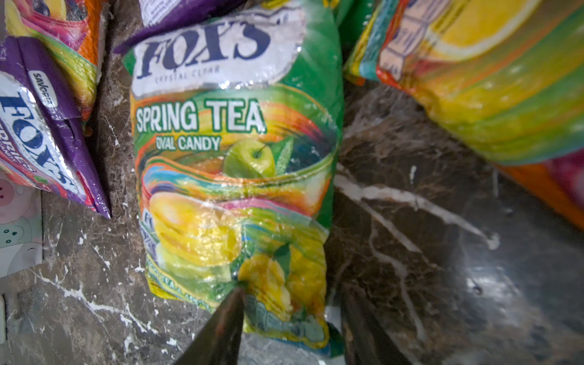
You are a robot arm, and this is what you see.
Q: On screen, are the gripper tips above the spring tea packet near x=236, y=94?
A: No.
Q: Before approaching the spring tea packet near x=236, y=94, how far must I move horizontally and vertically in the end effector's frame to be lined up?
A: It's 0.019 metres to the left and 0.080 metres up in the gripper's frame.
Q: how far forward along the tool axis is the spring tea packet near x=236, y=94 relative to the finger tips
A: That'd be 0.019 metres.
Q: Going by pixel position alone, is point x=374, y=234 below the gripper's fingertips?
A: No.
